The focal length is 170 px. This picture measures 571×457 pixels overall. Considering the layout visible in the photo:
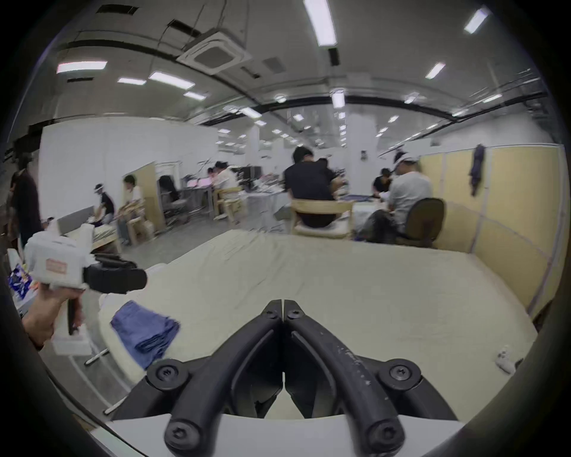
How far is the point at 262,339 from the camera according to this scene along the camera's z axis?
69mm

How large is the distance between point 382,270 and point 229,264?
0.772m

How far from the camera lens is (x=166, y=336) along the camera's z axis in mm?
385

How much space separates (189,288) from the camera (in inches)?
24.96

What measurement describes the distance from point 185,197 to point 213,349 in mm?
3987

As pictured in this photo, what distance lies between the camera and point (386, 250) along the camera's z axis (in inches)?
35.75

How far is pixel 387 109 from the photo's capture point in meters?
4.855

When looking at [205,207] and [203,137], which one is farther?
[203,137]

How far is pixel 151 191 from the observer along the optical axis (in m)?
2.563

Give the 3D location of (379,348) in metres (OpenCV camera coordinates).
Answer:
(0.267, 0.339, 0.352)

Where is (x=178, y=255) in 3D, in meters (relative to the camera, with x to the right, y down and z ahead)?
(-1.437, 0.349, 1.946)

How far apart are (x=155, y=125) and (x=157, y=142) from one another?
55.9 centimetres

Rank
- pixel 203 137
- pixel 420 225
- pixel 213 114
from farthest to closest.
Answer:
pixel 213 114, pixel 203 137, pixel 420 225

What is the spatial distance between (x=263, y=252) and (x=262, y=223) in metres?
1.323

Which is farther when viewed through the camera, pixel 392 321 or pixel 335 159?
pixel 335 159

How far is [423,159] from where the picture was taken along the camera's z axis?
2158mm

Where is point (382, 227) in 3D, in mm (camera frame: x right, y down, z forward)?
(1068, -21, 1664)

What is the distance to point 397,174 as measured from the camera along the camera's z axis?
136.4 centimetres

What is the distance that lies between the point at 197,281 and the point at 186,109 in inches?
333.34

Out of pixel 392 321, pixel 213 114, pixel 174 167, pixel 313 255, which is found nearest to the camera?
pixel 392 321

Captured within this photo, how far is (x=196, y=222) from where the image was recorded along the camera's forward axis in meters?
3.378

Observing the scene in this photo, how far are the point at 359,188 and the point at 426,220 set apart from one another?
5.460 m

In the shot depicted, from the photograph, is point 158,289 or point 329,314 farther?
point 158,289
